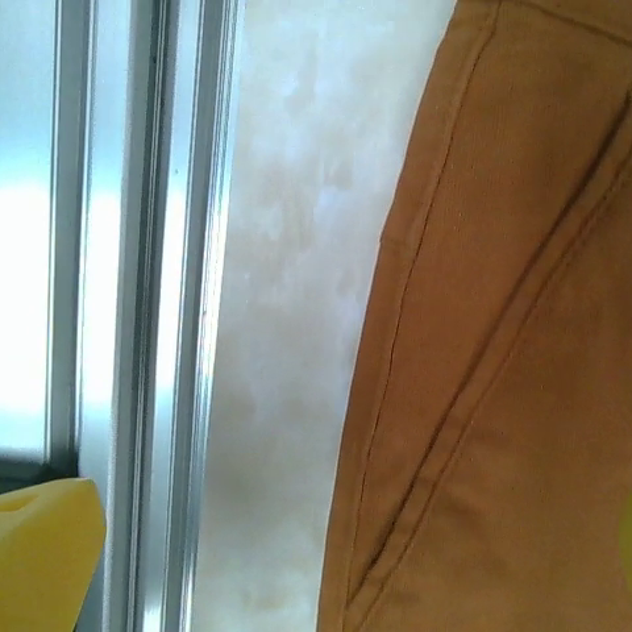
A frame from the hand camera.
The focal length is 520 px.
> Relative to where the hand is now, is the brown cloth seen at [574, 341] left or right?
right
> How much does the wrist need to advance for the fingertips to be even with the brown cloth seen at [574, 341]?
5.3 cm
